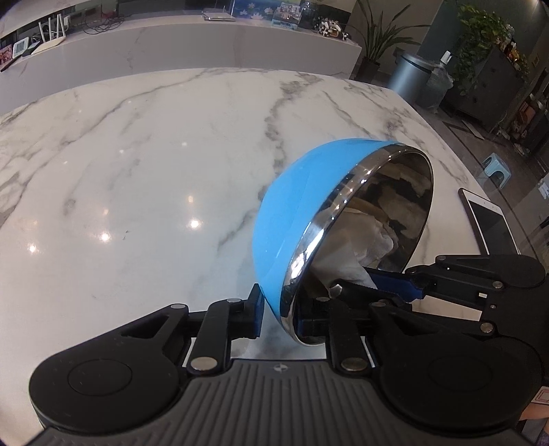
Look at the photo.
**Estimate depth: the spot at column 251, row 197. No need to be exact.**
About 9 in

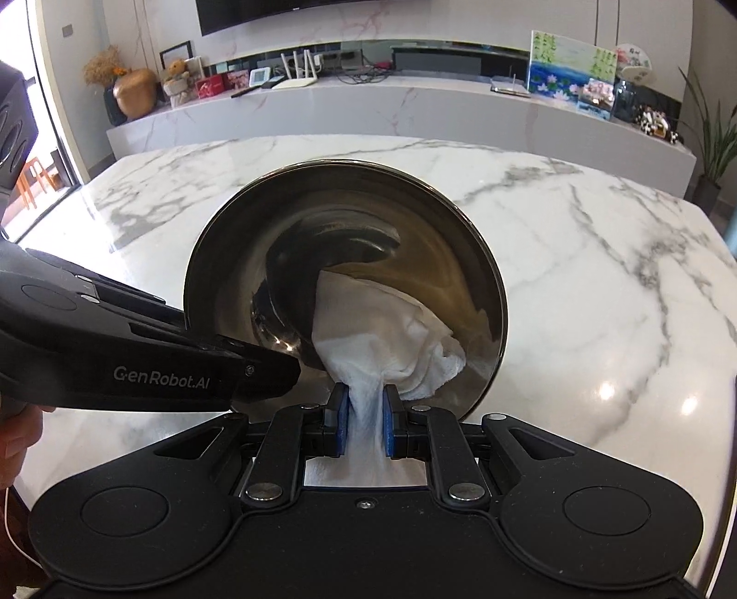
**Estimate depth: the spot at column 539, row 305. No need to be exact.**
About 9 in

